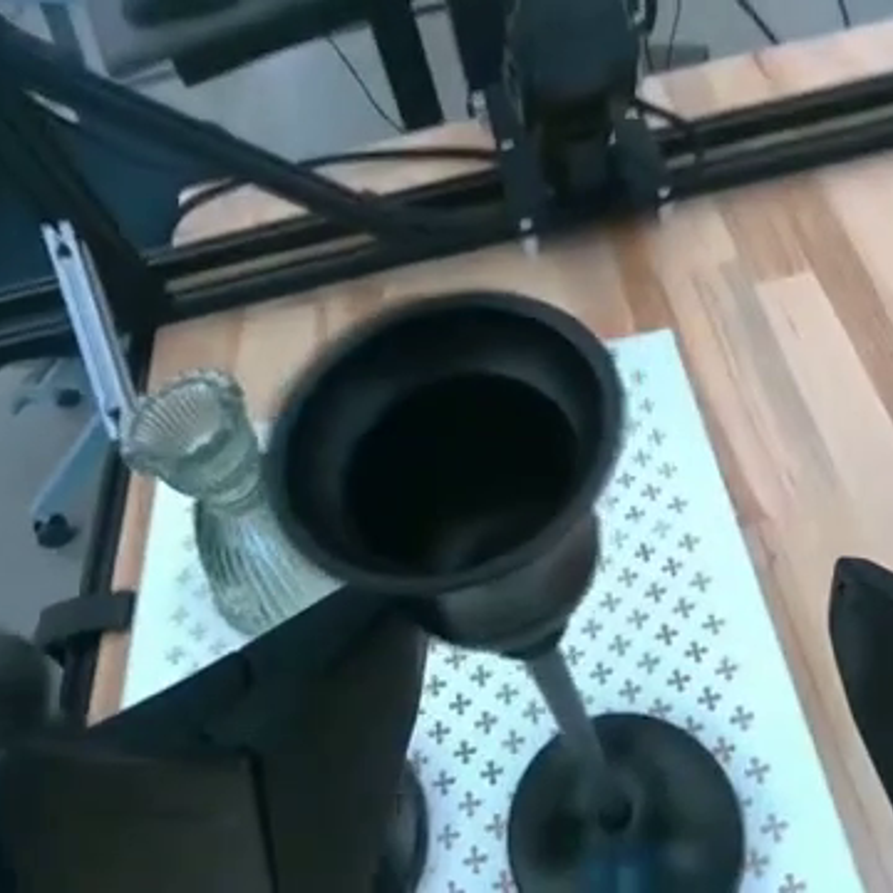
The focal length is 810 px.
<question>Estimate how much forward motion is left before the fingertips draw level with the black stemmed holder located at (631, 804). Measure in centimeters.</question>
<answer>To be level with the black stemmed holder located at (631, 804), the gripper must still advance 7.5 cm.</answer>
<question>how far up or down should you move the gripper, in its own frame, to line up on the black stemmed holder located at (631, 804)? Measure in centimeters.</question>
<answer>The up/down offset of the black stemmed holder located at (631, 804) from the tool axis, in the tool frame, is 11.1 cm down.</answer>
